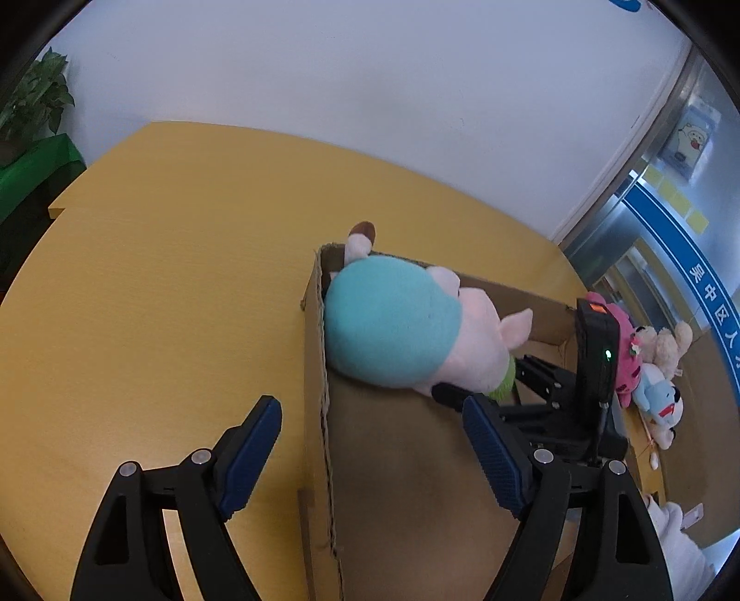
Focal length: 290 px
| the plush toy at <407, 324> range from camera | 7.2 inches |
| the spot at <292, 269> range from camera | 12.0 inches |
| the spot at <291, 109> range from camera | 19.5 inches |
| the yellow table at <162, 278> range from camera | 9.1 inches |
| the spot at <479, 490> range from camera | 8.7 inches |
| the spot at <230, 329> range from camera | 9.3 inches |
